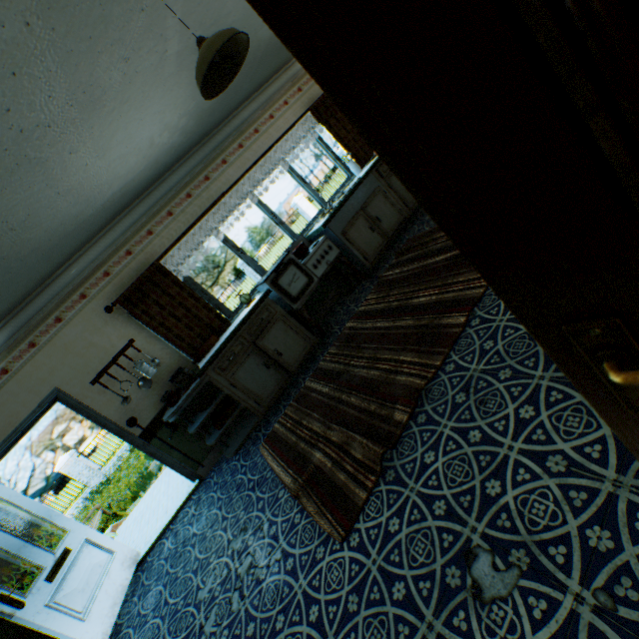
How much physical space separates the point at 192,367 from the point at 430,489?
381 cm

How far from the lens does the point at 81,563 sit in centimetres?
379

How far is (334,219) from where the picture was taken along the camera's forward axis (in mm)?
4965

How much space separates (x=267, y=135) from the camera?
533 cm

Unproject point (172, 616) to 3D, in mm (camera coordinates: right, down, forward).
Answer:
(-1356, 2735, 2941)

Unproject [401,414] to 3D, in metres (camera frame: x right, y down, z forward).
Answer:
(0.61, 0.71, 2.38)

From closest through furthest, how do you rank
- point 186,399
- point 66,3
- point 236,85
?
point 66,3 < point 186,399 < point 236,85

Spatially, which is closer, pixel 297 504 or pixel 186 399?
pixel 297 504

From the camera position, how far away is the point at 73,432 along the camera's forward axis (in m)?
56.9

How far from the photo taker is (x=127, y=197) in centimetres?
408

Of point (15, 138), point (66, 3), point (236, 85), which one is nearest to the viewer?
point (66, 3)

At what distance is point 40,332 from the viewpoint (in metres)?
4.00

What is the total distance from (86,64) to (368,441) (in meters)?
3.27

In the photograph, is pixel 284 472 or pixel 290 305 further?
pixel 290 305

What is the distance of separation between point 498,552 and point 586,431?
0.67 m

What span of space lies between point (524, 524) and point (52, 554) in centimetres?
491

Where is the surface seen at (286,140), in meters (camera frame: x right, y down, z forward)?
(-0.57, -3.06, 5.46)

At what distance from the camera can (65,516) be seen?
4078 millimetres

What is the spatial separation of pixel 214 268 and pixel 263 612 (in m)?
74.3

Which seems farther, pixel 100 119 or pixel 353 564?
pixel 100 119

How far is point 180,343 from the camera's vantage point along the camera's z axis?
4.55 m

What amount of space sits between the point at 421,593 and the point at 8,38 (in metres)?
3.45

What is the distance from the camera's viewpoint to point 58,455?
55.0m
